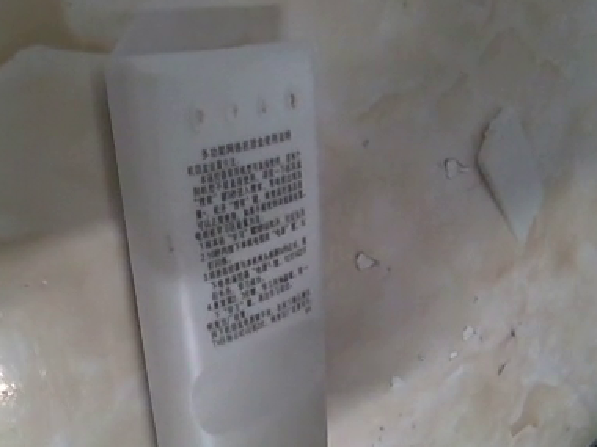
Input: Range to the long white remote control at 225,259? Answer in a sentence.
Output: The camera is separated from the long white remote control at 225,259 by 13.1cm.
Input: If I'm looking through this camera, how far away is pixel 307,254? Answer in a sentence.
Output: Pixel 307,254 appears at a camera distance of 15.0cm.
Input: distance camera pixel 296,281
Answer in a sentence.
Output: Looking through the camera, pixel 296,281 is about 14.8cm away.
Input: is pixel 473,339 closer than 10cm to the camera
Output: No
